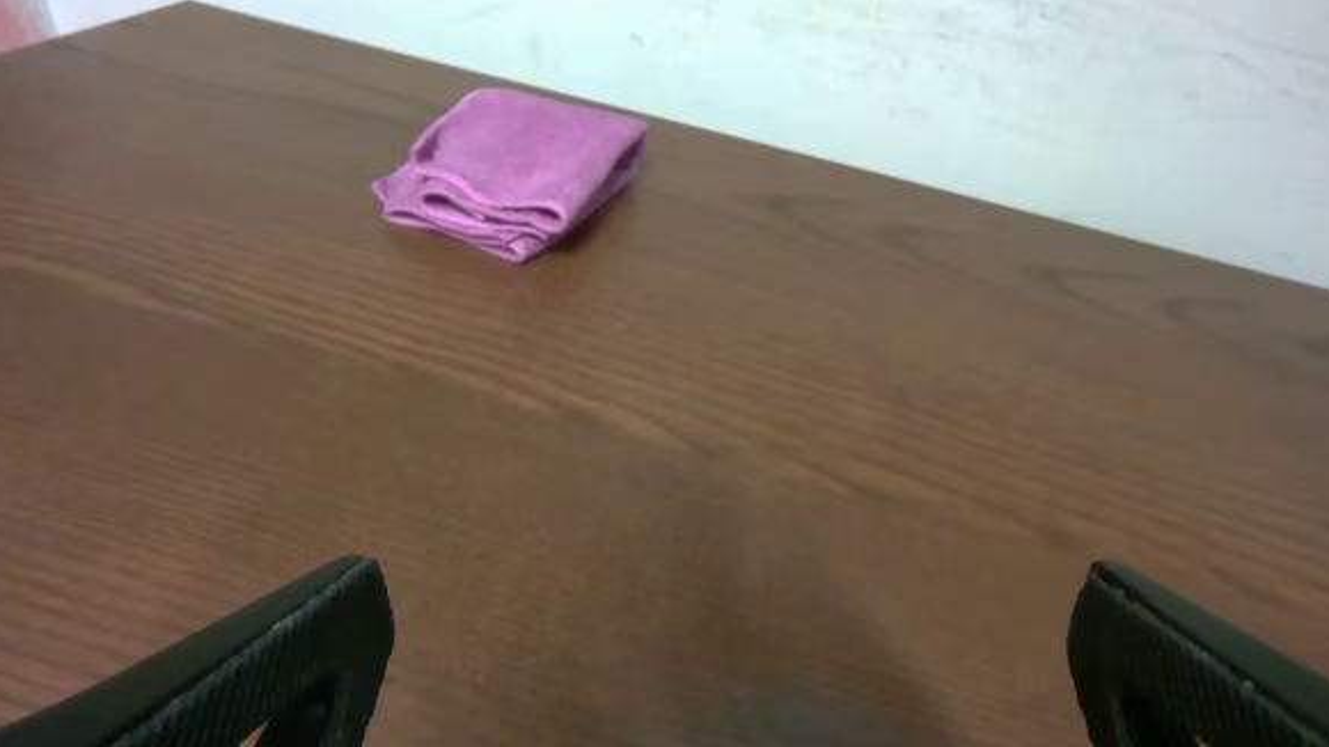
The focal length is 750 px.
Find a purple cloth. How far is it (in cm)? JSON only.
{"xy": [523, 159], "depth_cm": 44.2}
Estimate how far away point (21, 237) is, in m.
0.365
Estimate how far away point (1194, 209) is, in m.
0.604
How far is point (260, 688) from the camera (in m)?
0.071
